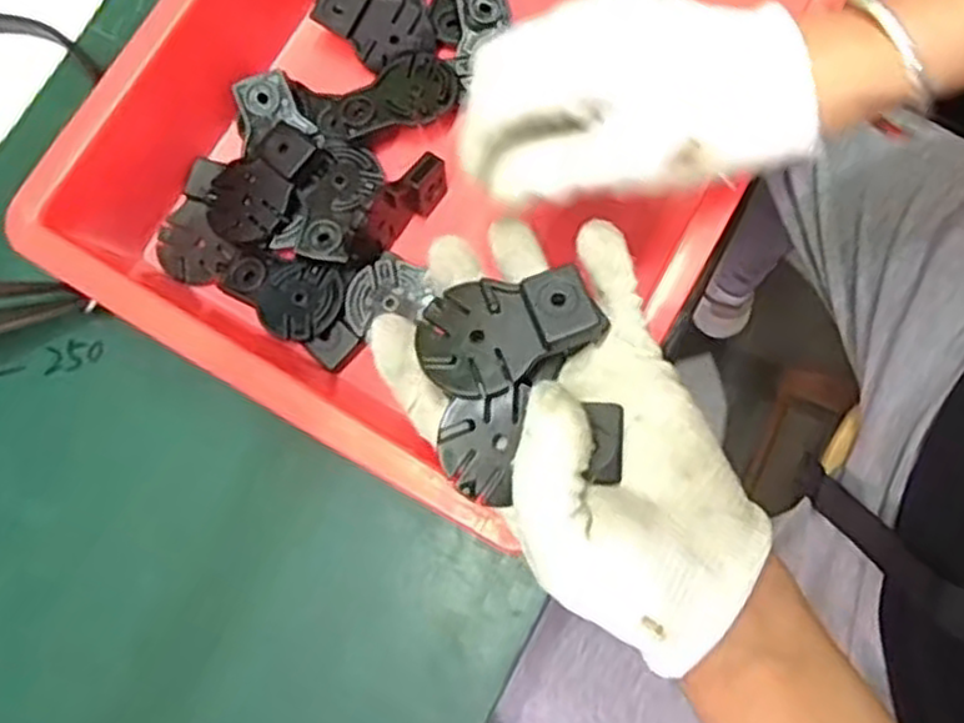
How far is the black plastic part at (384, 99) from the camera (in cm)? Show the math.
Edge pixels: (329, 134), (456, 71)
Physical size ~ 7.3 cm
Apparent size = sqrt((456 - 329)**2 + (134 - 71)**2) = 142 px
Focal length ~ 870 px
Depth = focal length * physical size / apparent size = 870 * 7.3 / 142 = 44.7 cm
